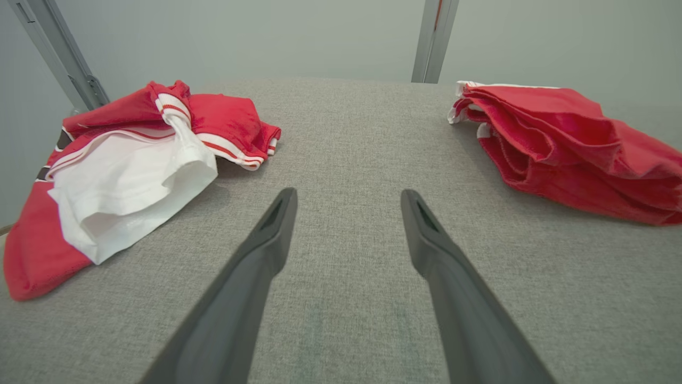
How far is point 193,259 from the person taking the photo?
169 millimetres

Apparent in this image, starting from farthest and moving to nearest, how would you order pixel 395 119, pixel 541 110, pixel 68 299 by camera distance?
pixel 395 119 > pixel 541 110 > pixel 68 299

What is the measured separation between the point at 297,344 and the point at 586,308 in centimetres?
17.2

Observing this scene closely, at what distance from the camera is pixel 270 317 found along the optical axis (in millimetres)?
146

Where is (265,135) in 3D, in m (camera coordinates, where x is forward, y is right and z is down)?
(0.238, -0.070, -0.043)

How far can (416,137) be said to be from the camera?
267mm

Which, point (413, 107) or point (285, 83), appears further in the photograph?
point (285, 83)

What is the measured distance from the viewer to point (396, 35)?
2.086 feet

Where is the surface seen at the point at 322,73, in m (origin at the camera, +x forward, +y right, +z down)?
(0.711, -0.053, -0.301)

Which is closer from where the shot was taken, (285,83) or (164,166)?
(164,166)

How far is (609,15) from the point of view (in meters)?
0.550

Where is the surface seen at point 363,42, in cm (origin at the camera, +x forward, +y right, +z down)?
(65.4, 5.5, -35.5)

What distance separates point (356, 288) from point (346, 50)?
2.144ft

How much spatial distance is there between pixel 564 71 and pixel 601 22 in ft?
0.398

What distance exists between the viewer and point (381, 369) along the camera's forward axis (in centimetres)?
13.1

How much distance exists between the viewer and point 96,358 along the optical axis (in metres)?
0.130

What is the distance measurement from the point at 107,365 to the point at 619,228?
1.126ft

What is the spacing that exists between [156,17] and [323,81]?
1.927 ft

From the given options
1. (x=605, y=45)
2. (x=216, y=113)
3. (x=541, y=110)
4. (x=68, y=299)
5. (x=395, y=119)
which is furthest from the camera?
(x=605, y=45)

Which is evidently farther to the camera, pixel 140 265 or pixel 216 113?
pixel 216 113

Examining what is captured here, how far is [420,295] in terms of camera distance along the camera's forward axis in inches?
6.09

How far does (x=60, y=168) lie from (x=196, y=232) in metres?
0.140

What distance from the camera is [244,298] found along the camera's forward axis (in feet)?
0.208
